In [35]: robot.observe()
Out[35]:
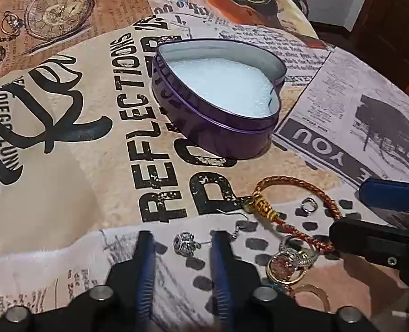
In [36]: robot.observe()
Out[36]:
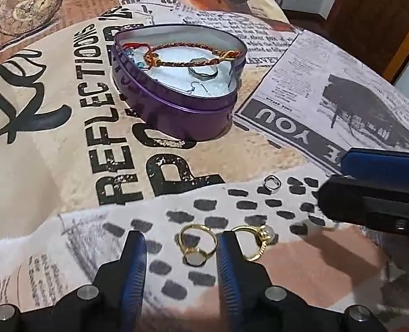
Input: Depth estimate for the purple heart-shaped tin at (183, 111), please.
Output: 0.162 m
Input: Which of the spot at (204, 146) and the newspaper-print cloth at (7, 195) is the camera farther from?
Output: The spot at (204, 146)
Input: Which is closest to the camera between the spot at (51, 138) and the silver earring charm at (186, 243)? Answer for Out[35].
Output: The silver earring charm at (186, 243)
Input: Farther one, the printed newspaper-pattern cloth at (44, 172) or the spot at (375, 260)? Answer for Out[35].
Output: The printed newspaper-pattern cloth at (44, 172)
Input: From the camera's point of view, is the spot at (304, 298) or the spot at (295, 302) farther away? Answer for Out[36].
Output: The spot at (304, 298)
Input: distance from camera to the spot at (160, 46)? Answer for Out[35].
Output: 0.194 m
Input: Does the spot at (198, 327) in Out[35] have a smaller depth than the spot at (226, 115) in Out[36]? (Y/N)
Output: Y
